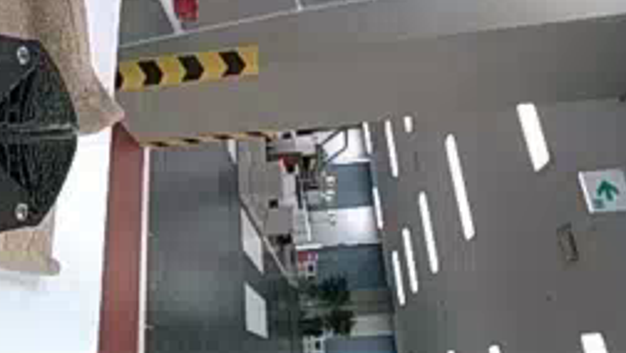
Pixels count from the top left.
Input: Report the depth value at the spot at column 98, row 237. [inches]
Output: 19.9in, roughly.
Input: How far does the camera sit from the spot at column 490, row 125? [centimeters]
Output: It's about 534.1cm away.
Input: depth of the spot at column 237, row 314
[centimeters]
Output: The spot at column 237, row 314 sits about 602.4cm away.
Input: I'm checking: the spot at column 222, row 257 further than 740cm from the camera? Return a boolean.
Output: false
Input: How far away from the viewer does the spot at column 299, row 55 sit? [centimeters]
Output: Looks like 235.8cm.
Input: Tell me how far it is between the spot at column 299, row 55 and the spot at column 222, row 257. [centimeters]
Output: The distance is about 354.6cm.
